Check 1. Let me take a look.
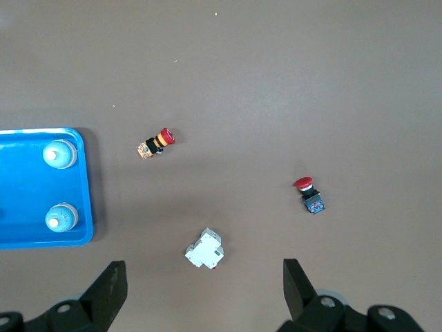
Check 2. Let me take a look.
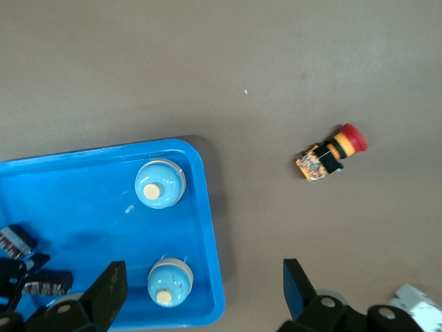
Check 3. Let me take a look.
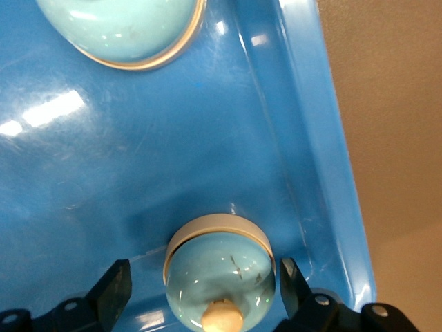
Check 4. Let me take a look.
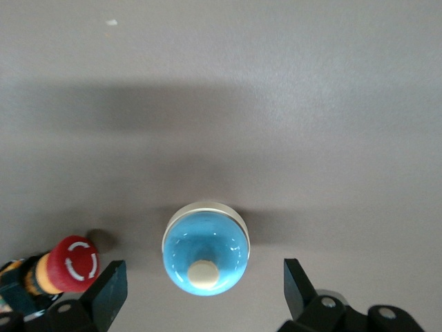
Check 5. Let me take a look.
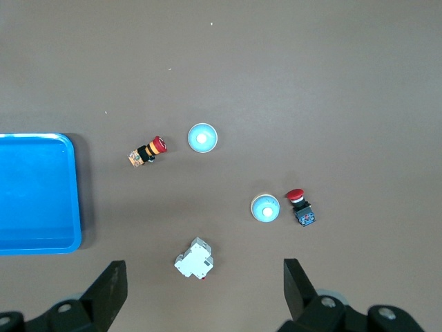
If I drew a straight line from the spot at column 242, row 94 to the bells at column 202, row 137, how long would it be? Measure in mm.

133

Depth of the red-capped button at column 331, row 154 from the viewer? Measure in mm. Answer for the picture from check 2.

306

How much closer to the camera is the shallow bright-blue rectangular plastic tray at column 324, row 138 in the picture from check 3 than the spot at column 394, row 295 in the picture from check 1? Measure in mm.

537

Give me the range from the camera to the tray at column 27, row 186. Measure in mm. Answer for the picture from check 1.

607

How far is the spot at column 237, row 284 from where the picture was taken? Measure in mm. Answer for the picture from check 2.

388

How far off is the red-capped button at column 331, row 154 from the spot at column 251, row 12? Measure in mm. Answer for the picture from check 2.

188

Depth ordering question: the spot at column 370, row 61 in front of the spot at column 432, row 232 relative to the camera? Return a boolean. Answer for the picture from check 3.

true

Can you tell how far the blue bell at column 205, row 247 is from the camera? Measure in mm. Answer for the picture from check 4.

161

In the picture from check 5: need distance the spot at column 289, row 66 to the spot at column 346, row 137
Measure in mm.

202

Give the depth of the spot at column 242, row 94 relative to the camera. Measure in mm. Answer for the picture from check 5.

577

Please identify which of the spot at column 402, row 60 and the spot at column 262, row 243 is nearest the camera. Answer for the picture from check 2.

spot at column 402, row 60

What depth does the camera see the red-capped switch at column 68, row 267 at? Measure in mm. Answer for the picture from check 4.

173

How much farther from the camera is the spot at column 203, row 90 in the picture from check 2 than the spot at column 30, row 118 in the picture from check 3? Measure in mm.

200

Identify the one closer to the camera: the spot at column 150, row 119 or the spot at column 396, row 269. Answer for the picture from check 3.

spot at column 150, row 119

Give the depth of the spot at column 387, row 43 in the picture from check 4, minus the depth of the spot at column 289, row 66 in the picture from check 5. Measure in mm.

-400

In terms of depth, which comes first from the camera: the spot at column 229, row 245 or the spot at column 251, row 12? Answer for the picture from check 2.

spot at column 251, row 12

